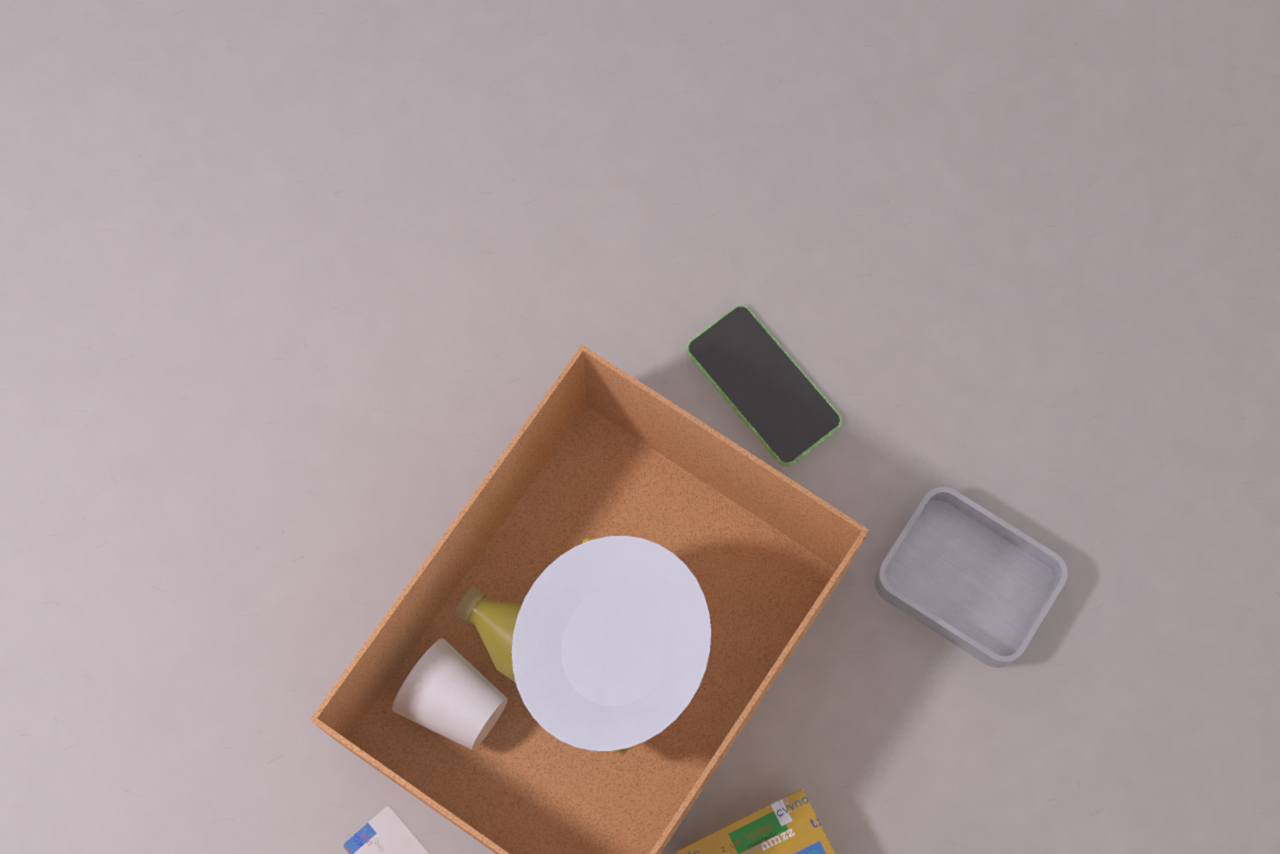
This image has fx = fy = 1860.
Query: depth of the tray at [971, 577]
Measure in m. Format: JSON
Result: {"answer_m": 1.75}
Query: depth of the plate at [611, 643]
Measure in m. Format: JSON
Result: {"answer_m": 1.61}
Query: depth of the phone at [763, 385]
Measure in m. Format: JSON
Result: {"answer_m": 1.80}
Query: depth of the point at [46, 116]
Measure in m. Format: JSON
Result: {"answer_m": 1.89}
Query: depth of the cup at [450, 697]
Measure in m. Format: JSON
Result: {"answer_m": 1.65}
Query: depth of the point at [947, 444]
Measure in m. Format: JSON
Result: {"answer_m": 1.79}
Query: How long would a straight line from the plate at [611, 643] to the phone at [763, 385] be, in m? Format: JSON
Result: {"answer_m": 0.33}
